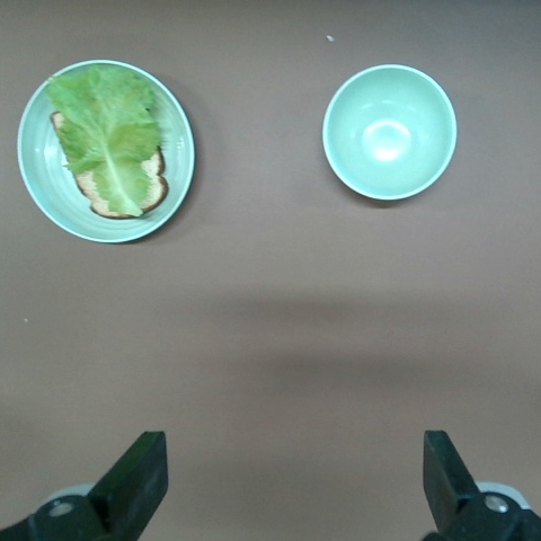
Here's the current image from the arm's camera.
Looking down the gripper's axis, how far ahead of the tips is the pale green bowl at [389, 126] (millimetres)? Answer in a sentence. Along the tool axis, the pale green bowl at [389, 126] sits beyond the tool tip by 338 millimetres.
Please state the horizontal and vertical adjustment that aligns the gripper's axis with the pale green bowl at [389, 126]. (in millimetres) Answer in a sentence. In the plane normal to the approach direction, the tool must move to align with the pale green bowl at [389, 126] by 83 millimetres to the right and 198 millimetres up.
Hey, is the lettuce leaf within 200 millimetres of your fingertips right now? Answer yes or no. No
